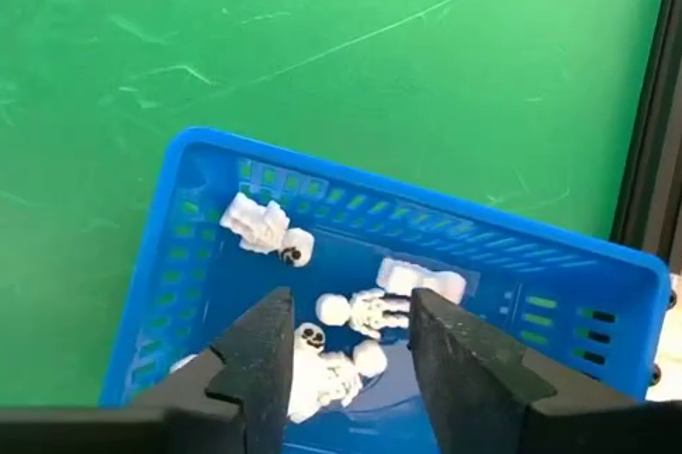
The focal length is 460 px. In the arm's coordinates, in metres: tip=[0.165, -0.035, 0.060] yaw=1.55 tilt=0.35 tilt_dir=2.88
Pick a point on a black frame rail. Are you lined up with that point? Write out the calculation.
Black frame rail: at (653, 127)
Going straight down, the gripper lands at: (334, 281)
Gap right in the picture ≈ 0.137 m
Gap up in the picture ≈ 0.065 m
Picture right, in the arm's axes = (cos(yaw), sin(yaw)) = (cos(1.55), sin(1.55)) = (0.021, 1.000)
Picture up, in the arm's axes = (-sin(yaw), cos(yaw)) = (-1.000, 0.021)
Move = gap right × picture right + gap up × picture up = 0.137 × (0.021, 1.000) + 0.065 × (-1.000, 0.021) = (-0.062, 0.138) m
Goal = tip + move = (0.165, -0.035) + (-0.062, 0.138) = (0.103, 0.103) m
Length of the move = √((-0.062)² + 0.138²) = 0.151 m
Lined up (within 0.02 m)? 0.151 ≥ 0.02, so no
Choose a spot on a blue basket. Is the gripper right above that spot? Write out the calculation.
Blue basket: at (210, 169)
Going straight down, the gripper lands at: (334, 281)
Gap right in the picture ≈ -0.041 m
Gap up in the picture ≈ 0.038 m
Picture right, in the arm's axes = (cos(yaw), sin(yaw)) = (cos(1.55), sin(1.55)) = (0.021, 1.000)
Picture up, in the arm's axes = (-sin(yaw), cos(yaw)) = (-1.000, 0.021)
Move = gap right × picture right + gap up × picture up = -0.041 × (0.021, 1.000) + 0.038 × (-1.000, 0.021) = (-0.039, -0.040) m
Goal = tip + move = (0.165, -0.035) + (-0.039, -0.040) = (0.126, -0.075) m
Length of the move = √((-0.039)² + (-0.040)²) = 0.056 m
Lined up (within 0.02 m)? 0.056 ≥ 0.02, so no
